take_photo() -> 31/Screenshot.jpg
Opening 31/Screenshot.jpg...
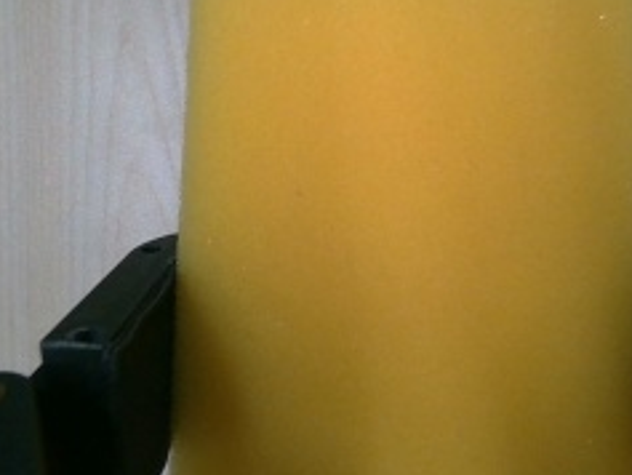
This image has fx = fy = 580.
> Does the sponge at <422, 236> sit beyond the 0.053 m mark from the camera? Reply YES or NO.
YES.
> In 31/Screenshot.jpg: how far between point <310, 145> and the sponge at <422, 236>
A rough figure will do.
0.02 m.
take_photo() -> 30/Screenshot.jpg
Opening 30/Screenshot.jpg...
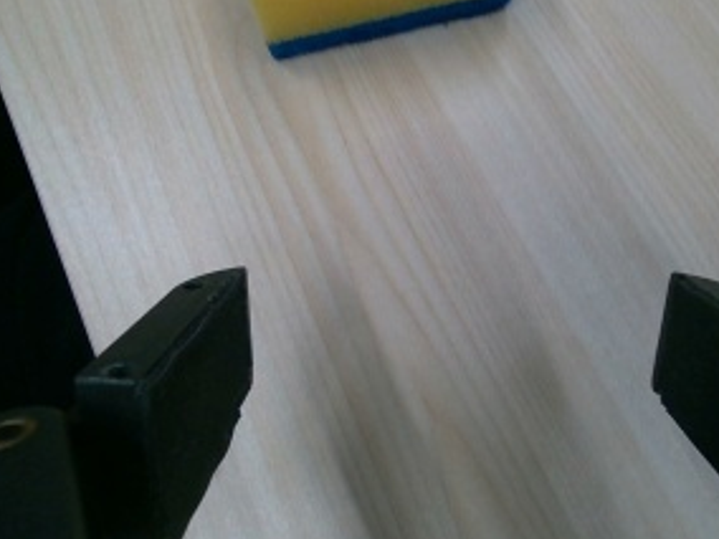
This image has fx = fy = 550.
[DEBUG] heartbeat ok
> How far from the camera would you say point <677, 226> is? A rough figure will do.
0.13 m.
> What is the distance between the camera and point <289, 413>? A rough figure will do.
0.13 m.
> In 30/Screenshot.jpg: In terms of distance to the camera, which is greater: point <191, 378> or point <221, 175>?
Point <221, 175>.
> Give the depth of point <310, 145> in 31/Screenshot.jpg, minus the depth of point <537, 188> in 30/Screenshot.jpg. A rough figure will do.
-0.07 m.
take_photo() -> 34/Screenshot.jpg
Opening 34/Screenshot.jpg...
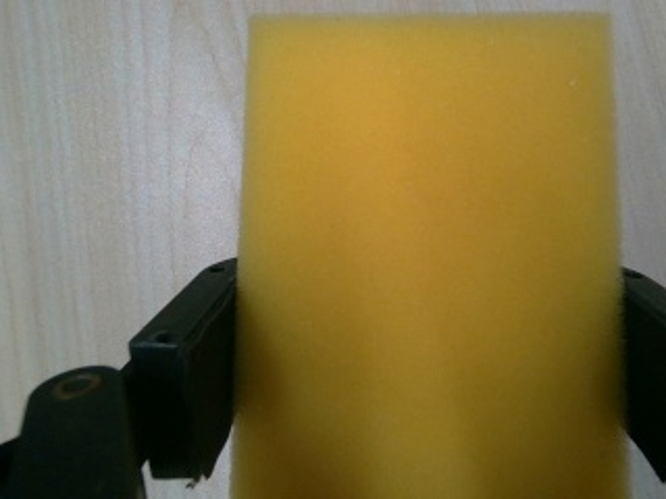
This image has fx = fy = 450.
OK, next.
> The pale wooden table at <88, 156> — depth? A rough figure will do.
0.13 m.
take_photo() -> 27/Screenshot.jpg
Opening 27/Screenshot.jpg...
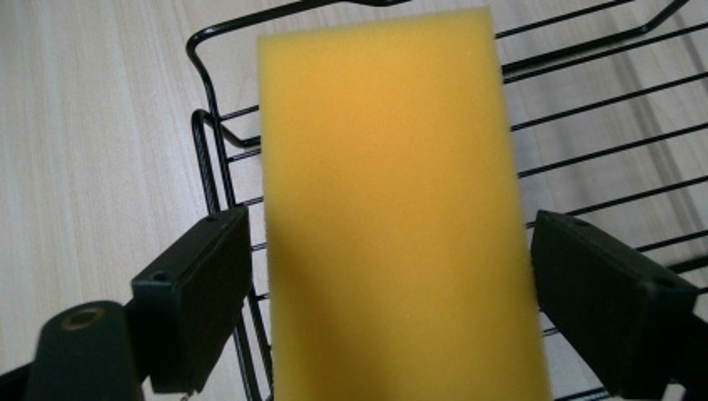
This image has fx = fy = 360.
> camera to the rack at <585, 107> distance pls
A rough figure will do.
0.16 m.
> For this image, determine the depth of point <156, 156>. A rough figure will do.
0.18 m.
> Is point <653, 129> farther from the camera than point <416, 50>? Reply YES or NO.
YES.
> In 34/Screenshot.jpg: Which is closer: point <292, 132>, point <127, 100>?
Point <292, 132>.
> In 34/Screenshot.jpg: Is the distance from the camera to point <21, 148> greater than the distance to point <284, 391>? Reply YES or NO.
YES.
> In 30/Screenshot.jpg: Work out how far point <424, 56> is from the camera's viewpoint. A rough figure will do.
0.15 m.
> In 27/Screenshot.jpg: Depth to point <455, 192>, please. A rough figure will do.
0.10 m.
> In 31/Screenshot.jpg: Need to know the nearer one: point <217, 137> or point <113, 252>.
Point <217, 137>.
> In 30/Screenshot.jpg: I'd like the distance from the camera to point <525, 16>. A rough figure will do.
0.15 m.
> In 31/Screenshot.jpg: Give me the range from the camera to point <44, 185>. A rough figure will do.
0.17 m.
